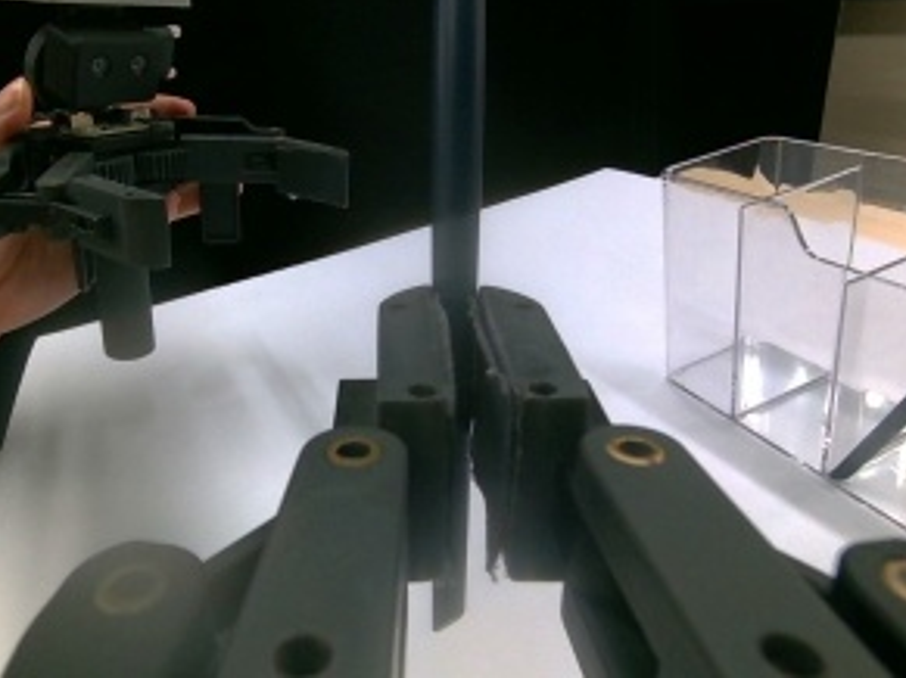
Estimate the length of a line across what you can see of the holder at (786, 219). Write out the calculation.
True size ≈ 12.6 cm
Edge pixels: (860, 153), (860, 499)
Size in pixels = 499 - 153 = 346 px
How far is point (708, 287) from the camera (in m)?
0.267
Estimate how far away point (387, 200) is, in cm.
101.1
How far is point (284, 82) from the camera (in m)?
0.953
